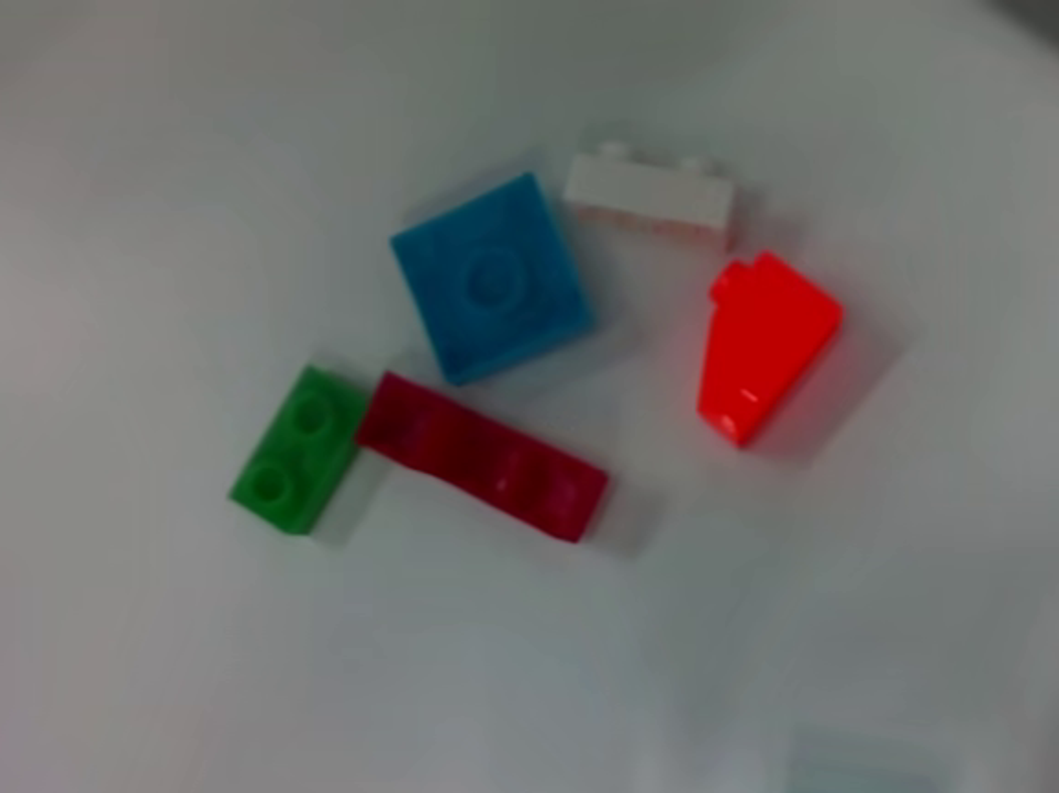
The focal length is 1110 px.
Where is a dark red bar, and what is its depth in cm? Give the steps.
Pixel: (417, 426)
Endpoints: (370, 405), (593, 510)
Size in pixels = √((593 - 370)² + (510 - 405)²) = 246 px
Physical size ≈ 4.9 cm
Distance from the camera = focal length × physical size / size in pixels = 1110 × 4.9 / 246 = 22.1 cm
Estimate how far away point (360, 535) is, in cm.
22.6
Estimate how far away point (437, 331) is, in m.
0.219
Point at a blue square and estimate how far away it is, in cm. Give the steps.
Pixel: (490, 274)
Endpoints: (460, 207), (525, 359)
Size in pixels = √((525 - 460)² + (359 - 207)²) = 165 px
Physical size ≈ 3.3 cm
Distance from the camera = focal length × physical size / size in pixels = 1110 × 3.3 / 165 = 22.2 cm
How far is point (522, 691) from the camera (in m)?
0.218
